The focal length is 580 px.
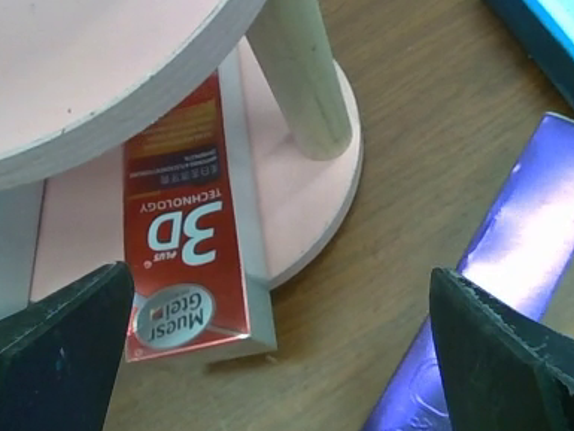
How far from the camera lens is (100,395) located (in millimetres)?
130

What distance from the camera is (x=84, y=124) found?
140 mm

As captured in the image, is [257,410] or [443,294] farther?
[257,410]

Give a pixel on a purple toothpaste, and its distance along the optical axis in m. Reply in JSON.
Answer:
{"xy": [510, 270], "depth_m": 0.246}

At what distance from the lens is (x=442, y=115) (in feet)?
1.079

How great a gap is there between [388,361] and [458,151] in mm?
121

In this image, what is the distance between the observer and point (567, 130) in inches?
10.26

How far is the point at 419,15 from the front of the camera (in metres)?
0.355

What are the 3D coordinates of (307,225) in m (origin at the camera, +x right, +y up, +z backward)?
(0.011, -0.005, -0.294)

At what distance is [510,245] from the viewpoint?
25.0 cm

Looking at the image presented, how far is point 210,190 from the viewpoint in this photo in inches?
10.54

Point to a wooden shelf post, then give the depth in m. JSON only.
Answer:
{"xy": [301, 32], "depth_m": 0.211}

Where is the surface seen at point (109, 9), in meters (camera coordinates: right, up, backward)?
(-0.046, 0.053, -0.149)

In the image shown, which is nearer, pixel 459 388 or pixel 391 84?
pixel 459 388

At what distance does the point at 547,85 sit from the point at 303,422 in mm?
226

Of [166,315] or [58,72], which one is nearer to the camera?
[58,72]

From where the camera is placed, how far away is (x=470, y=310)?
0.368 feet

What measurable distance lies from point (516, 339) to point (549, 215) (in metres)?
0.174

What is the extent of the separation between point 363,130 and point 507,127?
0.081 m
